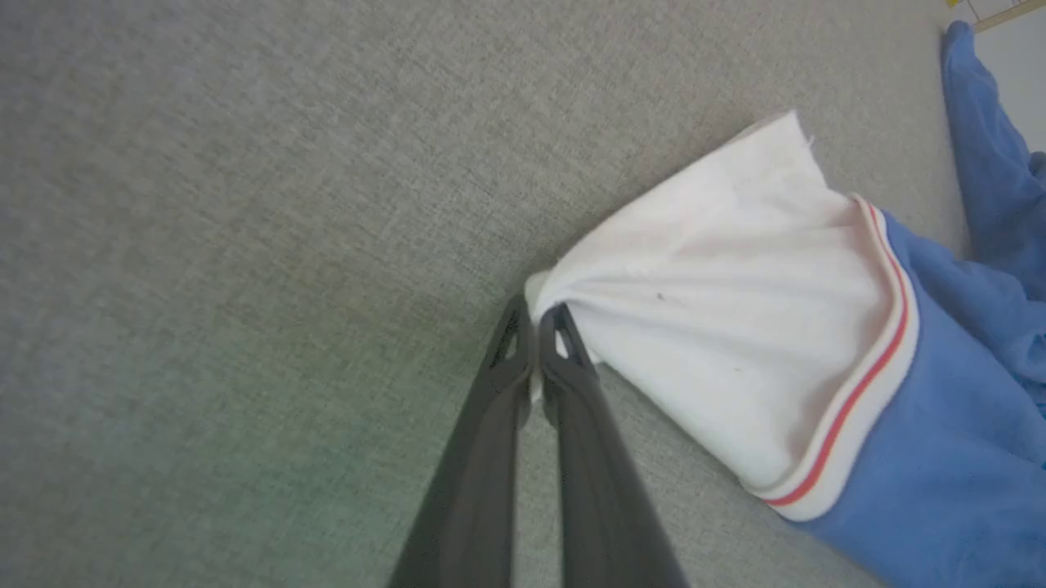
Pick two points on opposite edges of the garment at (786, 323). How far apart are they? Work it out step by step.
Actual size ≈ 13.3 cm
Endpoints: (786, 115), (786, 518)
Apparent size = 518 - 115 = 403 px
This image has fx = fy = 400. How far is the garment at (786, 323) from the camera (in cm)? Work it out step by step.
Depth = focal length * actual size / apparent size = 400 * 13.3 / 403 = 13.2 cm
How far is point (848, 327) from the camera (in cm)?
13.0
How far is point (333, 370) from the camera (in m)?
0.09
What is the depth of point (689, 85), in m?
0.13
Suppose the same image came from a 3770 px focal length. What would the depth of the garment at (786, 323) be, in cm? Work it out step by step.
Depth = focal length * actual size / apparent size = 3770 * 13.3 / 403 = 124.4 cm
